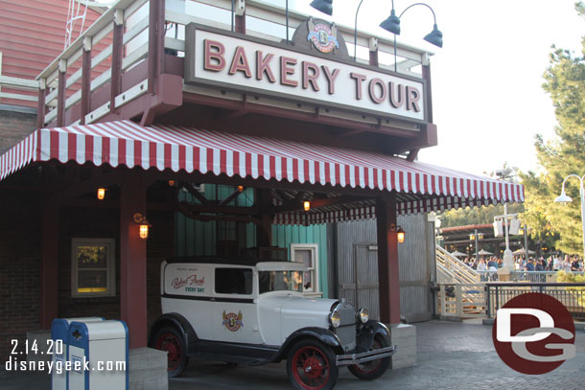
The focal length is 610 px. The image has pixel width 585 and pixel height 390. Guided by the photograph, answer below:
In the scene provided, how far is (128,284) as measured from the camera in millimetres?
8023

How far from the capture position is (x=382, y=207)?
11.0 m

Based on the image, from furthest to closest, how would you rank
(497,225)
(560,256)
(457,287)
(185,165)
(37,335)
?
1. (560,256)
2. (497,225)
3. (457,287)
4. (37,335)
5. (185,165)

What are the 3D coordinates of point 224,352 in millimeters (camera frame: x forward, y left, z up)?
(9336, 1039, -2417)

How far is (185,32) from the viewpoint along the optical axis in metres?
8.25

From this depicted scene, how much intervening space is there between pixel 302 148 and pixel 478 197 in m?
3.07

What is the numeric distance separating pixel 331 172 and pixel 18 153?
12.9 ft

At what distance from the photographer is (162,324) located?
10.0 meters

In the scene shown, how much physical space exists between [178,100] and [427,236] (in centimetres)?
1212

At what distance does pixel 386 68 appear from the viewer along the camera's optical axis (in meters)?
10.6

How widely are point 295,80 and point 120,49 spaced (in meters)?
2.63

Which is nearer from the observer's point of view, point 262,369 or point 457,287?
point 262,369

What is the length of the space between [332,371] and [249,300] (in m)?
1.80

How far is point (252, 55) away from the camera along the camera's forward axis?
8688mm

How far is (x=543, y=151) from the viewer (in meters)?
26.2

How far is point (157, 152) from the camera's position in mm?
7094

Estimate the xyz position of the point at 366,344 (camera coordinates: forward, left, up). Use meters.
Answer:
(9.05, -1.11, -2.23)

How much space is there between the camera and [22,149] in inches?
272

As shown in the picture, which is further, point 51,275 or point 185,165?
point 51,275

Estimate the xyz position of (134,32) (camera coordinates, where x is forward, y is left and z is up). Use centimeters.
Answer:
(869, 226, 233)

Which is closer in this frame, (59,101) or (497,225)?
(59,101)

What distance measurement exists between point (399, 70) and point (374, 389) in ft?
18.5

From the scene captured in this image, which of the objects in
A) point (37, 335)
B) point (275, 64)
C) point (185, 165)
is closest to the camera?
point (185, 165)
